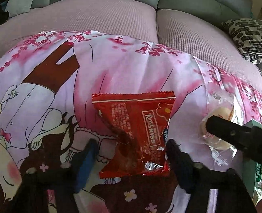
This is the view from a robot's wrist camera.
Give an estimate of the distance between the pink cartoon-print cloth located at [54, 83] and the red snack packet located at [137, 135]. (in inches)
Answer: 5.1 inches
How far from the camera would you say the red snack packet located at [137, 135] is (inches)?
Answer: 3.4 inches
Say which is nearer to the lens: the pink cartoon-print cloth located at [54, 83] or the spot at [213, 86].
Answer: the pink cartoon-print cloth located at [54, 83]
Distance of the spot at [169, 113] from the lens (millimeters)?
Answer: 100 millimeters
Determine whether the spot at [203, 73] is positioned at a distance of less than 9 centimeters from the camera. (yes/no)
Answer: no
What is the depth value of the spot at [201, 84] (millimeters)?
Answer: 188 millimeters
